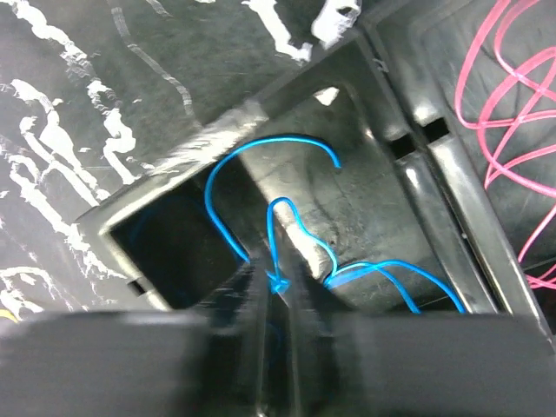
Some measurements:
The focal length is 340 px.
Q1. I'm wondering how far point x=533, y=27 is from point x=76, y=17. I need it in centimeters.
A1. 21.6

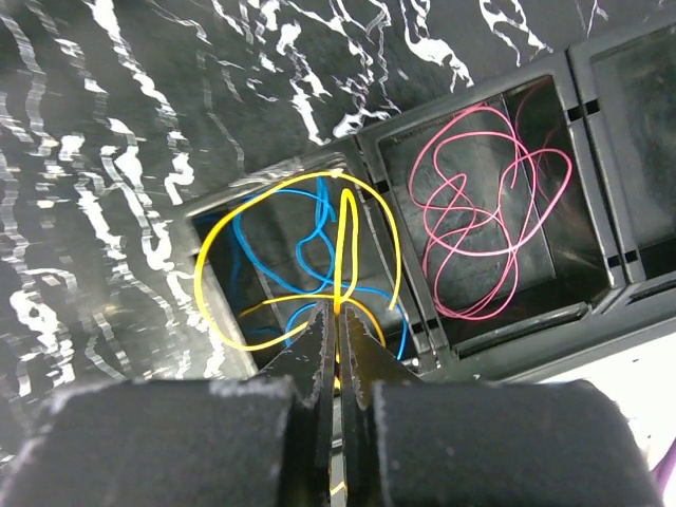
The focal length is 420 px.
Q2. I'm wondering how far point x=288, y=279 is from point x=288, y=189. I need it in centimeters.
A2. 7.2

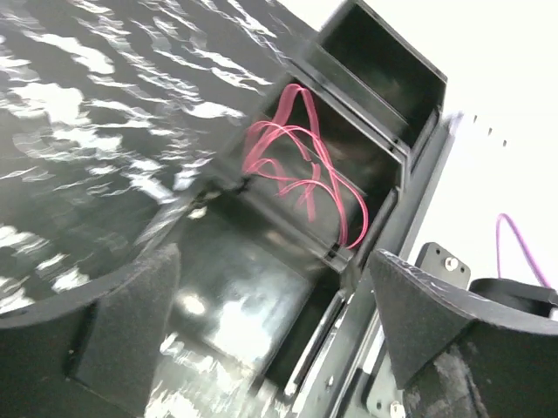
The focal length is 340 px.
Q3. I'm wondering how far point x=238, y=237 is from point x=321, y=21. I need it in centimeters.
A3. 29.5

